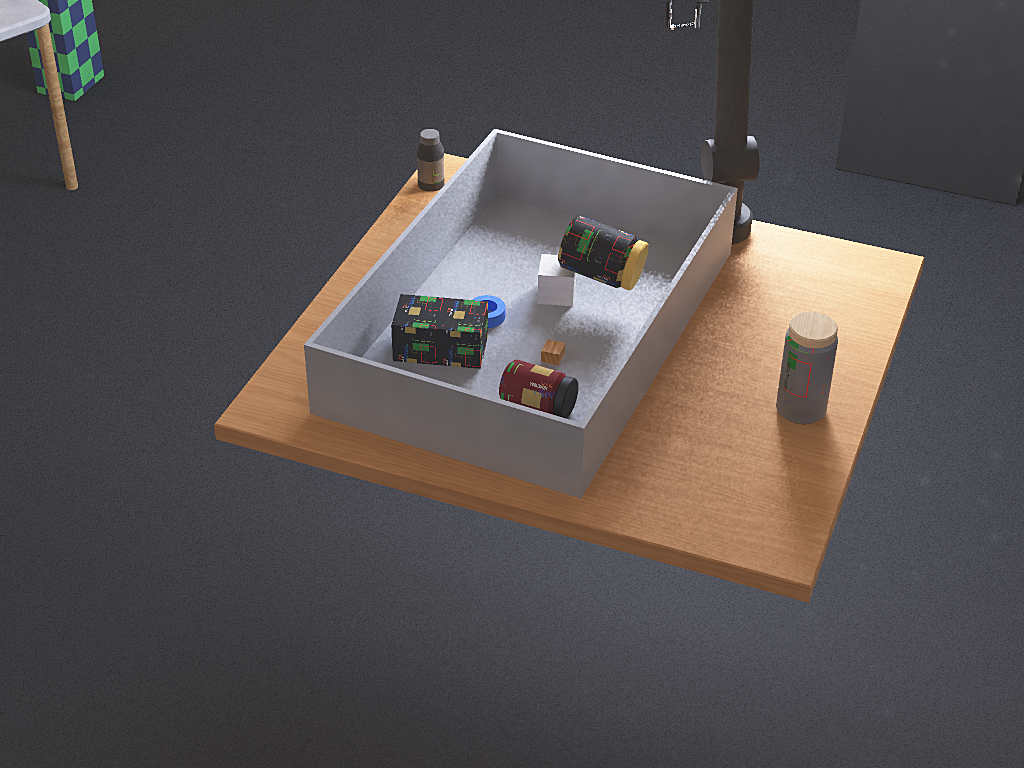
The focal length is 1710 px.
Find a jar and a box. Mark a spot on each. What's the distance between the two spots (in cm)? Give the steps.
Jar: pixel (539, 388), depth ≈ 228.4 cm
Box: pixel (440, 331), depth ≈ 236.6 cm
Gap across the image ≈ 15.7 cm
Depth gap = 236.6 - 228.4 = 8.2 cm
Distance = √(gap across the image² + depth gap²) = √(15.7² + 8.2²) = 17.7 cm
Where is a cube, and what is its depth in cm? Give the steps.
Location: (555, 282)
Edges: (555, 304), (558, 262)
Size in pixels = √((558 - 555)² + (304 - 262)²) = 42 px
Actual size ≈ 6.2 cm
Depth = focal length · actual size / size in pixels = 1710 · 6.2 / 42 = 252.4 cm
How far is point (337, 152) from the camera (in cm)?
420.6
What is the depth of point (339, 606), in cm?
304.4
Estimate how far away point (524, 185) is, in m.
2.705
